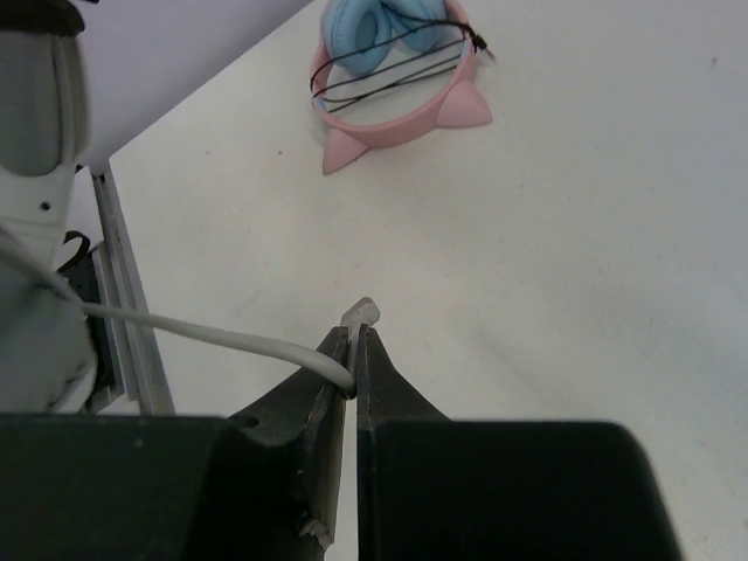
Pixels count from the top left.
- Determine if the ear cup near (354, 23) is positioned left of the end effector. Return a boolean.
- true
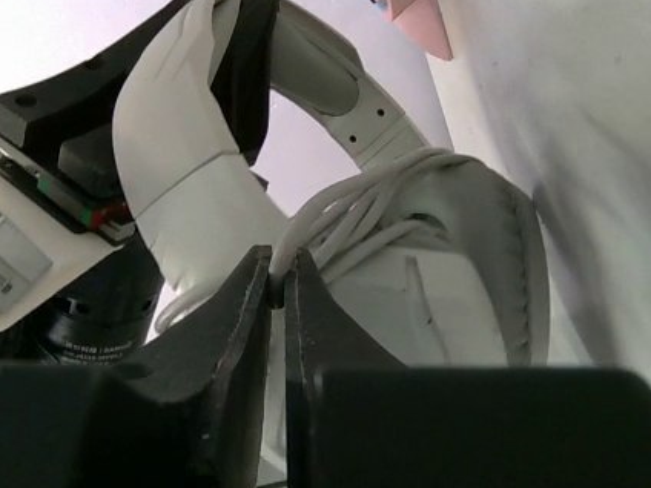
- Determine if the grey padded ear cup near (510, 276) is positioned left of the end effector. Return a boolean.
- false
